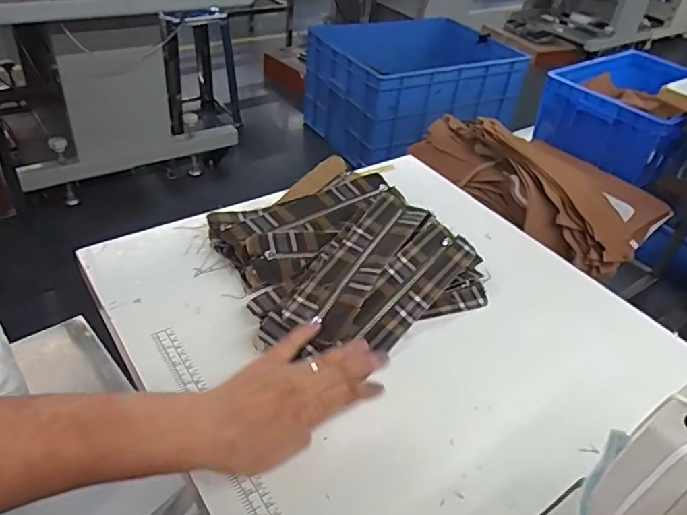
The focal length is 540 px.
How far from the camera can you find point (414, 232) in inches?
25.88

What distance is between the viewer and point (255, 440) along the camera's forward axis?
16.00 inches

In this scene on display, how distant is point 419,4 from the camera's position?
102.82 inches

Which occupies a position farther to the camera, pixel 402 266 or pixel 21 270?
pixel 21 270

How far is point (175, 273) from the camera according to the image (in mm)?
614

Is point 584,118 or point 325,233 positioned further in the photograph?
point 584,118

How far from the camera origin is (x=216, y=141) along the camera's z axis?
204.2cm

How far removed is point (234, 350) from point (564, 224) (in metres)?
0.733

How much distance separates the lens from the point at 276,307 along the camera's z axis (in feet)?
1.811

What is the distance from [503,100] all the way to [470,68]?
30.7cm

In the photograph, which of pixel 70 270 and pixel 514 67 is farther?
pixel 514 67

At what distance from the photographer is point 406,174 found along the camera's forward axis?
82.9 cm

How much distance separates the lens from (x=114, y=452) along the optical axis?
1.213 feet

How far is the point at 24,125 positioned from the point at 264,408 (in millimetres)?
1987

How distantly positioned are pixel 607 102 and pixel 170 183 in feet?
5.114

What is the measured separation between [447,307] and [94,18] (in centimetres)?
124.2

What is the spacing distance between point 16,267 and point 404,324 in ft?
4.435

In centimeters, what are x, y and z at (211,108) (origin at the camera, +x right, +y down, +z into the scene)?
(-63.1, -71.3, 256.7)

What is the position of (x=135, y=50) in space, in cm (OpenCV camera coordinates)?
(-60.7, -60.4, 157.3)

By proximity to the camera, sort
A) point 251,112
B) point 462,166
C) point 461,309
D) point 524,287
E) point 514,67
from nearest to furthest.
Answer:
point 461,309, point 524,287, point 462,166, point 514,67, point 251,112

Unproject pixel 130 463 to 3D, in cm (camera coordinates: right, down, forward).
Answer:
(-14.9, 14.4, 37.6)

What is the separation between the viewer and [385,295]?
1.941 feet

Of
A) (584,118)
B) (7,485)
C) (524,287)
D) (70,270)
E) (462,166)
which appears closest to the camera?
(7,485)
